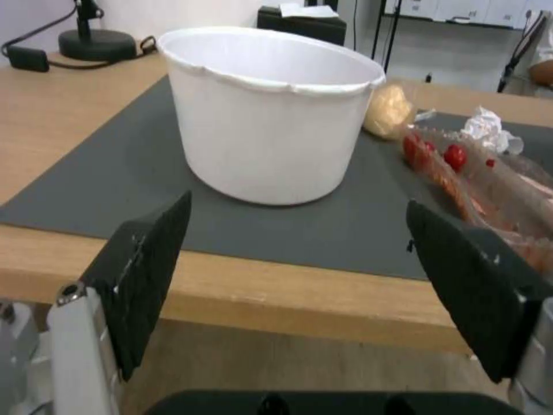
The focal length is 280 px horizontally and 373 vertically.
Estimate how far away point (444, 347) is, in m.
0.207
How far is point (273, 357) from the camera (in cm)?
104.9
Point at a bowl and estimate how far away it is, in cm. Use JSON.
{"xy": [267, 121], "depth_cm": 21.9}
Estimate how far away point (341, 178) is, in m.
0.304
